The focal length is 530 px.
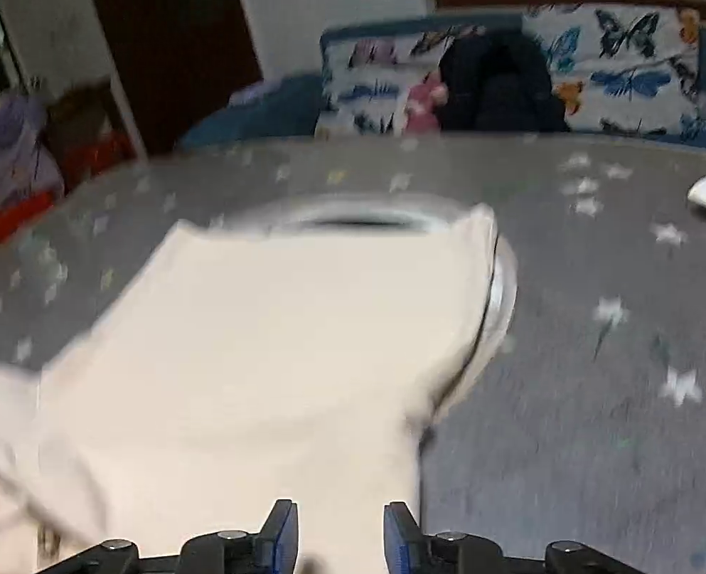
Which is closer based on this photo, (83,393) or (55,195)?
(83,393)

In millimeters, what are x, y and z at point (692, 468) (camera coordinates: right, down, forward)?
(148, 71, 185)

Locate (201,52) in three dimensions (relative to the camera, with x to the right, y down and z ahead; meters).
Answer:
(-0.708, -1.159, 2.322)

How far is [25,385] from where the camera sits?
335mm

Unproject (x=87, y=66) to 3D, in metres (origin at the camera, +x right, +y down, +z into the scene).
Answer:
(-1.423, -1.281, 2.486)

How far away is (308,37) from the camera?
2054 millimetres

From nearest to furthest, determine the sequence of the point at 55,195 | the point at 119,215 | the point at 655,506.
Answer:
the point at 655,506 < the point at 119,215 < the point at 55,195

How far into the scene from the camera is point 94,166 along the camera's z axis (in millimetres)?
2511

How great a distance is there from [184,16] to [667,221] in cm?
249.9

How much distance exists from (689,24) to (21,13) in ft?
10.688

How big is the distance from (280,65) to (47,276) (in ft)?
6.255

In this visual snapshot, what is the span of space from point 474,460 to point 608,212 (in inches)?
10.26

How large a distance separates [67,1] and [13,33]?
56.7 cm

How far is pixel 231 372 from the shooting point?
298 millimetres

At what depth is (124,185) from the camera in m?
0.732

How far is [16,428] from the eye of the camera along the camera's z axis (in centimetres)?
28.9

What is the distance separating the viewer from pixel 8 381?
0.344 meters

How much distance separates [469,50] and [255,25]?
46.06 inches

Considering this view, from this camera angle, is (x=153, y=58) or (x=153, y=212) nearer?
(x=153, y=212)

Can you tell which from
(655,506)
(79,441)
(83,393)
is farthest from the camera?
(83,393)

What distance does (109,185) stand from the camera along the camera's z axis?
0.764 metres

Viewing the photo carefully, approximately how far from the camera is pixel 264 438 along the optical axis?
0.820 ft

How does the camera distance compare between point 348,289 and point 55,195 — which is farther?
point 55,195
